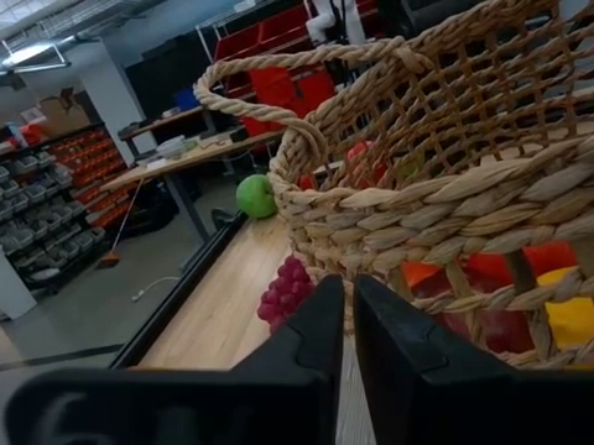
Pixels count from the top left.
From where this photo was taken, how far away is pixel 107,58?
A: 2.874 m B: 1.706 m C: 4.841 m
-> C: 4.841 m
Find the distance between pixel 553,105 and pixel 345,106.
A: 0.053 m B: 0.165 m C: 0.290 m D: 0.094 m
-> B: 0.165 m
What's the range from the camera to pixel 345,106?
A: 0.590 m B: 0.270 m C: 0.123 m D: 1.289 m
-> B: 0.270 m
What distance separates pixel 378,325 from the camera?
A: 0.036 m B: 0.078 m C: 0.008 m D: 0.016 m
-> B: 0.078 m
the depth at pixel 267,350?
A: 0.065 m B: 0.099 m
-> A: 0.065 m
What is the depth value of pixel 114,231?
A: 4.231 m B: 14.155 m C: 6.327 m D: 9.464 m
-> A: 4.231 m
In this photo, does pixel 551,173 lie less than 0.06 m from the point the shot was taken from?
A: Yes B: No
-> B: No
